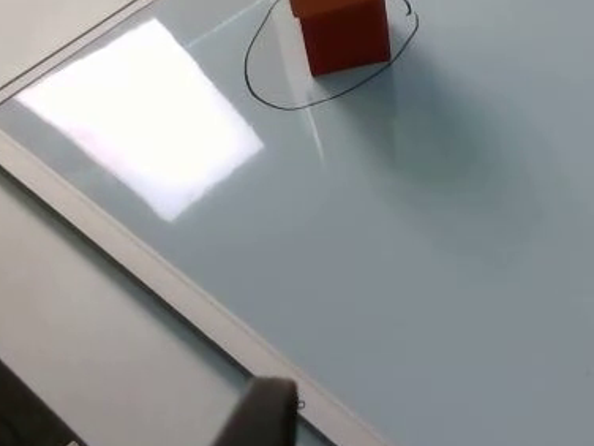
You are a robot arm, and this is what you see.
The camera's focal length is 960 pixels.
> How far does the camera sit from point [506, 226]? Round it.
Point [506, 226] sits about 48cm away.
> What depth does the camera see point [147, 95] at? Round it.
Close to 59cm.
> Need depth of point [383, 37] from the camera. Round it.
I'd estimate 56cm.
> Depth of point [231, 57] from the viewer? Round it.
60cm.
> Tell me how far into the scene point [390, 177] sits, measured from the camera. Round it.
About 51cm from the camera.
